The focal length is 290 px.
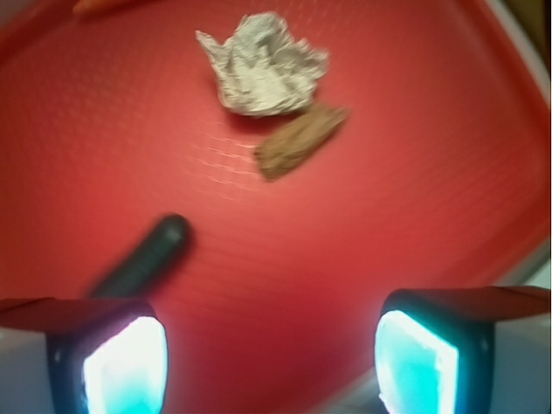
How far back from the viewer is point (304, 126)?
162 millimetres

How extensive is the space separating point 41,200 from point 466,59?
0.957 feet

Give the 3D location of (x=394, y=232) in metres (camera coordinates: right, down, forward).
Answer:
(0.082, 0.013, 0.174)

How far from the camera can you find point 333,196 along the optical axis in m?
0.172

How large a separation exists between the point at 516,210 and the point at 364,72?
0.458ft

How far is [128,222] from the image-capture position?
6.51 inches

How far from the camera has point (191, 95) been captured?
6.67 inches

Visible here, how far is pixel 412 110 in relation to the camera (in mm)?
177

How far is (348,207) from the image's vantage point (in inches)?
6.78

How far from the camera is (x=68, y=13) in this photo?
6.46 inches

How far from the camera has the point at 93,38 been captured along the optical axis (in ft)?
0.550

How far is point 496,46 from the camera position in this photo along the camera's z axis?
0.183 meters

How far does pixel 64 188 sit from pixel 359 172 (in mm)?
179

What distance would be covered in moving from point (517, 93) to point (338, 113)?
14.2cm

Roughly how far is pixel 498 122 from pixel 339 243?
0.466 feet

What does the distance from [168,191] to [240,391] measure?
12.6 cm

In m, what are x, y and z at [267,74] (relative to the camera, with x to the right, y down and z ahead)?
(0.003, -0.072, 0.149)

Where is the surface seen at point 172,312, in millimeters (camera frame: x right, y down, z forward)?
(-52, 59, 164)
